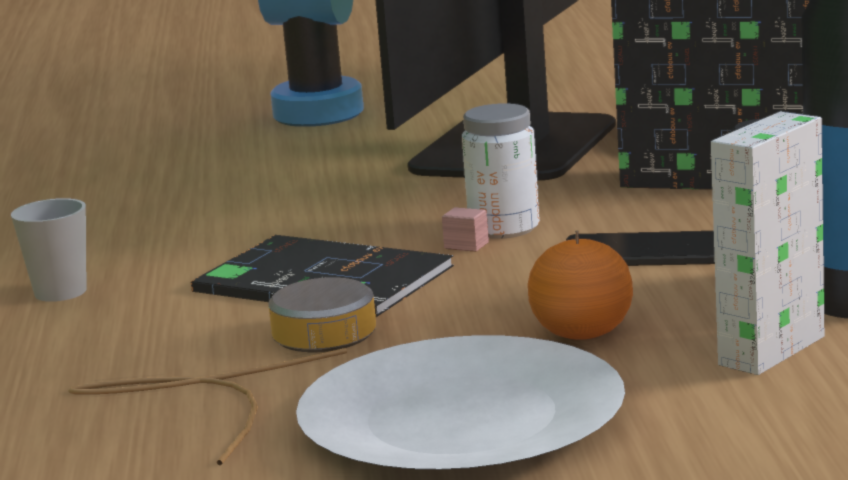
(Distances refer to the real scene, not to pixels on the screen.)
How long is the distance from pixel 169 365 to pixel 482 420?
0.957ft

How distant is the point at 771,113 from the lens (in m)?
1.799

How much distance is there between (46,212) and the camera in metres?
1.716

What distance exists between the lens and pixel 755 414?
1.350 meters

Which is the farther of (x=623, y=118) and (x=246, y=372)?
(x=623, y=118)

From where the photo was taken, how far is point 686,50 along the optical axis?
180.6 centimetres

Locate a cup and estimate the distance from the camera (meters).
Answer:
[53, 247], 1.668 meters

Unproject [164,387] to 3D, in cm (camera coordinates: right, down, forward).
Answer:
(-20.0, 11.3, 148.0)

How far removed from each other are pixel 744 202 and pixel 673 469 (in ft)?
0.703

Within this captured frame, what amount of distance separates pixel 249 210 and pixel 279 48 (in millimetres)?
715

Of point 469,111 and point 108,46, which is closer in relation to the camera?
point 469,111

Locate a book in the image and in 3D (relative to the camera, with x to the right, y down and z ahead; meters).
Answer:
[322,261], at (-0.090, 0.019, 1.705)

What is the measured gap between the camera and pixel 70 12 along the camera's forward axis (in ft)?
9.603

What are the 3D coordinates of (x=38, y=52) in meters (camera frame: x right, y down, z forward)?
(-0.535, -0.260, 2.673)

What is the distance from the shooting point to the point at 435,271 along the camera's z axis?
167.2 cm

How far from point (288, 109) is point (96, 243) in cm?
40.8

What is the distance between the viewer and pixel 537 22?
198.9 centimetres

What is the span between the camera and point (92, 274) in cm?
175.2

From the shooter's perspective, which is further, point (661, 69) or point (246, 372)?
point (661, 69)
